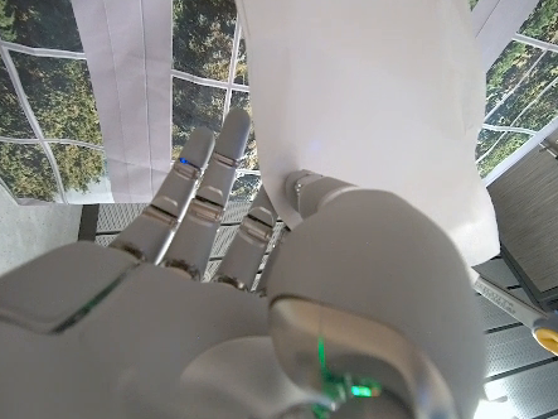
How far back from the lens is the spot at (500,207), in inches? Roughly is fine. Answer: Somewhere near 79 inches.
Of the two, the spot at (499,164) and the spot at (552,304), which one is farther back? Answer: The spot at (552,304) is the farther one.
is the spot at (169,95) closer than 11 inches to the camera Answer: no
